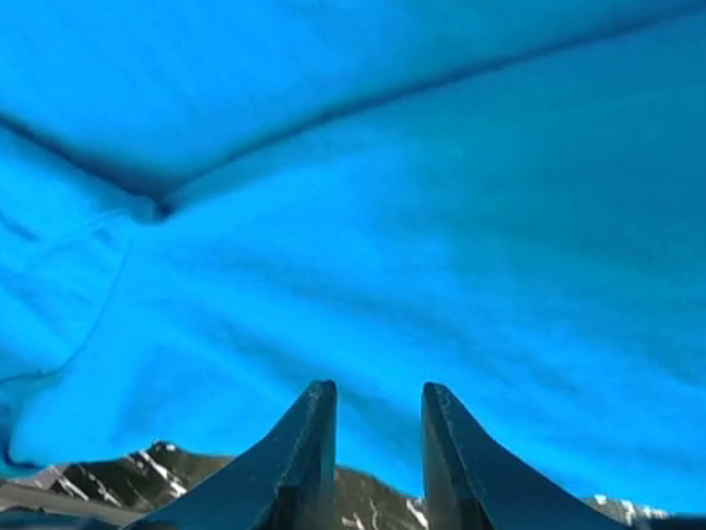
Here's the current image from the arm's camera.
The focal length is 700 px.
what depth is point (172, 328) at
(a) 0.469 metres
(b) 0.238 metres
(b) 0.238 metres
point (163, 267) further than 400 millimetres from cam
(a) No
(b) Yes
(a) No
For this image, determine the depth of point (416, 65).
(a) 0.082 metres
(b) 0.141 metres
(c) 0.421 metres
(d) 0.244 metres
(b) 0.141 metres
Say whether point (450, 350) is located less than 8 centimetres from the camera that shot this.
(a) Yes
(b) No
(b) No
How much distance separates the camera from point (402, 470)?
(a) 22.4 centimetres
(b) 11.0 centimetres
(a) 22.4 centimetres
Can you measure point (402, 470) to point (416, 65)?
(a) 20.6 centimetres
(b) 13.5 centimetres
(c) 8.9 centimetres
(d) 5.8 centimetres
(b) 13.5 centimetres
